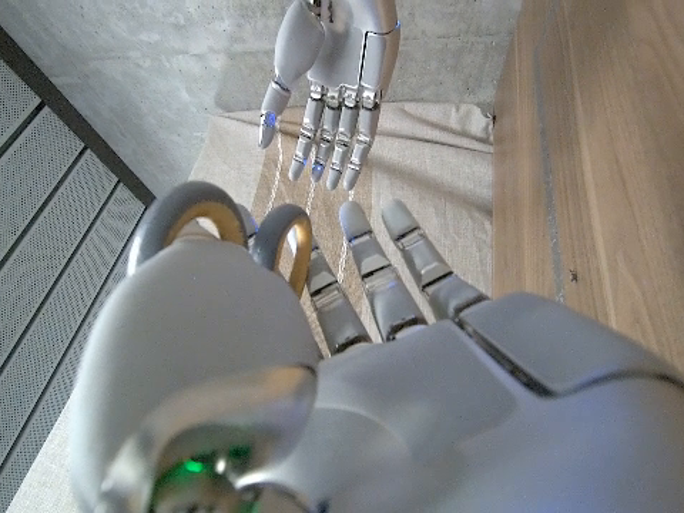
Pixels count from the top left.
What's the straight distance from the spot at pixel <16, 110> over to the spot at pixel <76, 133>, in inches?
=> 7.7 inches.
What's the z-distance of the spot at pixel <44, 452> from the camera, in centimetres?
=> 57.2 centimetres.
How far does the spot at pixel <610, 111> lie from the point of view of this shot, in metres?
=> 0.319 metres.
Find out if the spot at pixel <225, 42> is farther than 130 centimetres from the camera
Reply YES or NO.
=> NO.
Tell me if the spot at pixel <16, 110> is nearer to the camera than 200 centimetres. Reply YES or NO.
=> YES.
